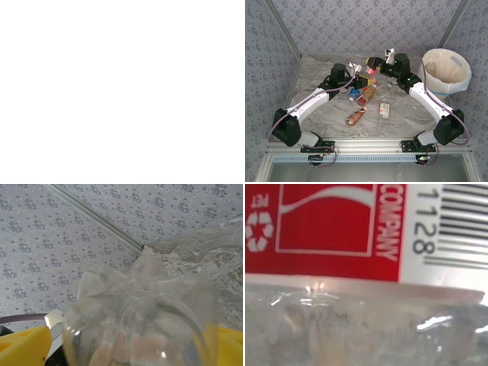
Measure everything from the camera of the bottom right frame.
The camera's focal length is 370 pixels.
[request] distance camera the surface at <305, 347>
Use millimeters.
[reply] roughly 57 mm
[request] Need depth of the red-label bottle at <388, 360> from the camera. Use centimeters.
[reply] roughly 6 cm
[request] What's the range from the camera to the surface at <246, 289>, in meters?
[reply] roughly 0.06 m
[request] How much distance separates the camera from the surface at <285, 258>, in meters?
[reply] roughly 0.06 m
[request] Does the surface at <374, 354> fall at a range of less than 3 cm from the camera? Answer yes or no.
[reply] no
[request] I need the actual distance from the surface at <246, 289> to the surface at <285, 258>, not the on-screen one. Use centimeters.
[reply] roughly 1 cm
